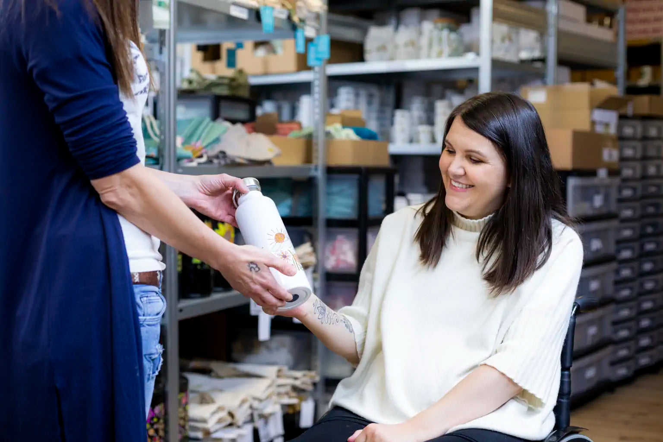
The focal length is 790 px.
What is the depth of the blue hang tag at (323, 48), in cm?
326.6
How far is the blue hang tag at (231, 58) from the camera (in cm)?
369.7
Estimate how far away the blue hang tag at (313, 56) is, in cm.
329.5
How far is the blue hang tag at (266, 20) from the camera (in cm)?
283.2
